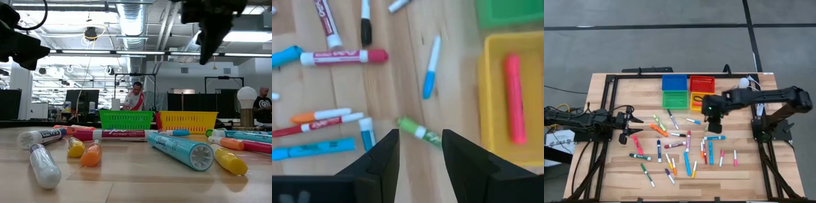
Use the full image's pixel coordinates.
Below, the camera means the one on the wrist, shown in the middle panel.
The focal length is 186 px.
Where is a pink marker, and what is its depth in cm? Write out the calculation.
Location: (514, 97)
Endpoints: (510, 53), (518, 144)
Apparent span = sqrt((518 - 510)**2 + (144 - 53)**2) = 91 px
Real span ~ 12.3 cm
Depth = focal length * real span / apparent span = 186 * 12.3 / 91 = 25.1 cm
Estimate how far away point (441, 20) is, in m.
0.265
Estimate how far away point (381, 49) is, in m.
0.255
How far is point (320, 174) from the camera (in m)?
0.273
